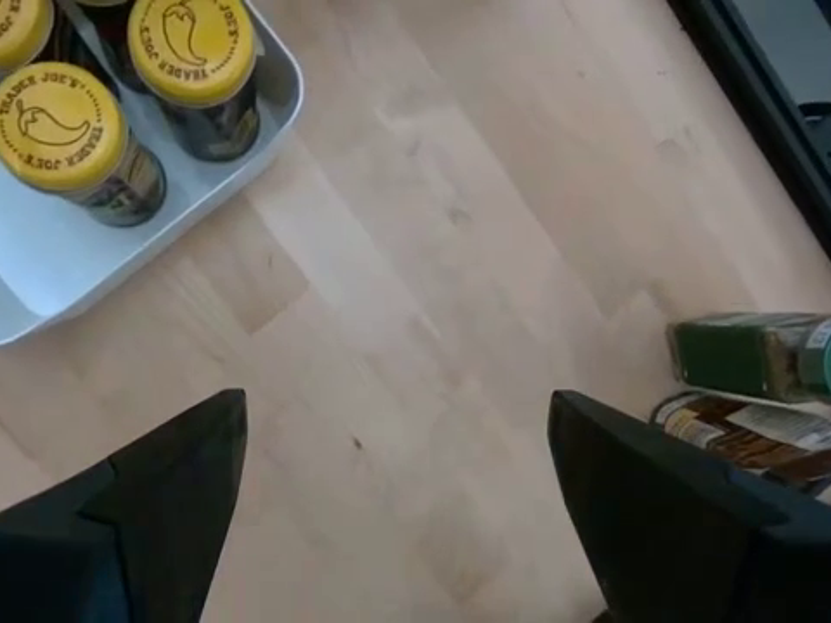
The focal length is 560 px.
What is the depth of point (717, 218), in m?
0.369
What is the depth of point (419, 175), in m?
0.345
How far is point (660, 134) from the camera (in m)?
0.364
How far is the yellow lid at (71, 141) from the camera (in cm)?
20.1
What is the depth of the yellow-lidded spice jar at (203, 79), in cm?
22.0
